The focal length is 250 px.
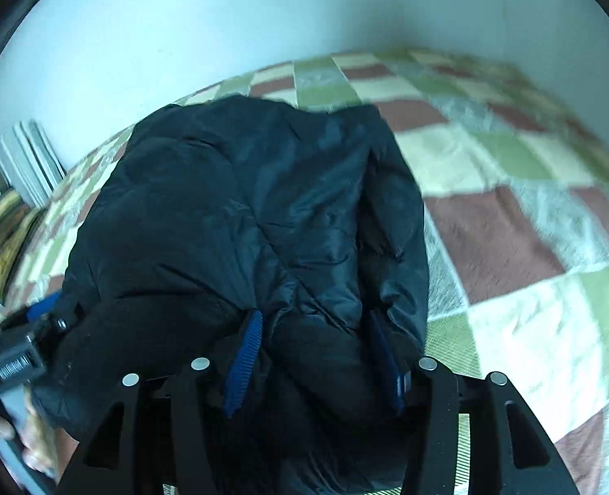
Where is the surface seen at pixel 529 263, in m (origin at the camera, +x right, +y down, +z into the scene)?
(0.157, 0.010, 0.125)

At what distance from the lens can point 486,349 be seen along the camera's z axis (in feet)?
0.35

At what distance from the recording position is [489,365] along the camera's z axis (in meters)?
0.10

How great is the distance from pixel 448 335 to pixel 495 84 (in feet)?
1.68

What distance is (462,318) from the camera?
122 millimetres

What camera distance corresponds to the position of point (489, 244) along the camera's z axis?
14.4 cm

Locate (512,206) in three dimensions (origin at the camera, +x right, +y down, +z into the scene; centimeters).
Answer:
(17.3, -3.6, 15.7)

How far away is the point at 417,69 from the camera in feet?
1.24

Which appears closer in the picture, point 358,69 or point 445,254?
point 445,254

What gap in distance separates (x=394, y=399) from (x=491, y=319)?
98mm

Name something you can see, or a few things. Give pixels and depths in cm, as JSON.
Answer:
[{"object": "bed cover", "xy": [516, 233], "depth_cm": 14.2}]

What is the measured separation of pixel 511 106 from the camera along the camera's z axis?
25.7 cm

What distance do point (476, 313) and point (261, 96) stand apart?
464 mm

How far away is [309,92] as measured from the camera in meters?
0.36

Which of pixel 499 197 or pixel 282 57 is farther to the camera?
pixel 282 57

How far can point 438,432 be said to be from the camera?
0.04 m

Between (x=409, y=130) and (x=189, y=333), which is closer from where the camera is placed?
(x=189, y=333)

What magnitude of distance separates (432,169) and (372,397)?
196 millimetres
